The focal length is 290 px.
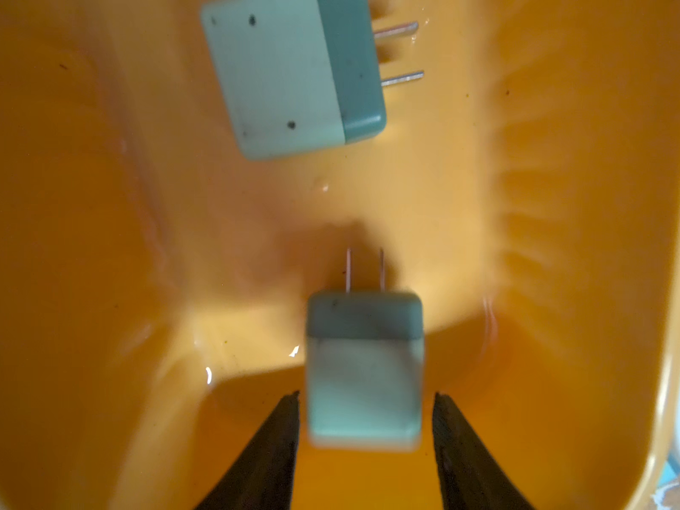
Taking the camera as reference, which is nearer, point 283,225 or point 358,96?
point 358,96

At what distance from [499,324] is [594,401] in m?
0.044

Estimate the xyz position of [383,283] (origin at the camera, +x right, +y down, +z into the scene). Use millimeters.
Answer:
(20, 11, 125)

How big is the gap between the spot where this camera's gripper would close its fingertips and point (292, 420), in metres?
0.023

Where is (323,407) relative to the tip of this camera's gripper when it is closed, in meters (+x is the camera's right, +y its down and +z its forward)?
(-0.014, 0.004, 0.010)

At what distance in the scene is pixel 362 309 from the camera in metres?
0.102

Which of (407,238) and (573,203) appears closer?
(573,203)

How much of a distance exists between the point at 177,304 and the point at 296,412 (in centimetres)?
6.6

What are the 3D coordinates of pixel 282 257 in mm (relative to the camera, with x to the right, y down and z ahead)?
(-23, 1, 122)

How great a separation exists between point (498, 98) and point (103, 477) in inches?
6.67

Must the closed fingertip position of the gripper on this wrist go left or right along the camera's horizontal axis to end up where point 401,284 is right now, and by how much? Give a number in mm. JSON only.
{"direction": "right", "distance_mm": 20}

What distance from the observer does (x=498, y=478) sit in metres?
0.061

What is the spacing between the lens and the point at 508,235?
0.112m

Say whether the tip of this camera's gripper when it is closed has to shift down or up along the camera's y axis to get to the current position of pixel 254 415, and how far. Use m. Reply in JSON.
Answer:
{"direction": "down", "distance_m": 0.023}

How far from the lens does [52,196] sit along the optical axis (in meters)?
0.084

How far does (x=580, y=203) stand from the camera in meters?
0.077

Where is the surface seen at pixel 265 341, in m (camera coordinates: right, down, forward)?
(-0.032, 0.036, 0.131)

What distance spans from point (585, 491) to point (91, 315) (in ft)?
0.522

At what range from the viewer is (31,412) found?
7.3 cm

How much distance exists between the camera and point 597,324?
3.14 inches

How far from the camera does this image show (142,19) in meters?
0.099

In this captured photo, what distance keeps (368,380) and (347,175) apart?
0.073m

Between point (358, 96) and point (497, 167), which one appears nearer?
point (358, 96)

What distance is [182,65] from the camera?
0.103m

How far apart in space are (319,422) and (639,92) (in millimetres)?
128
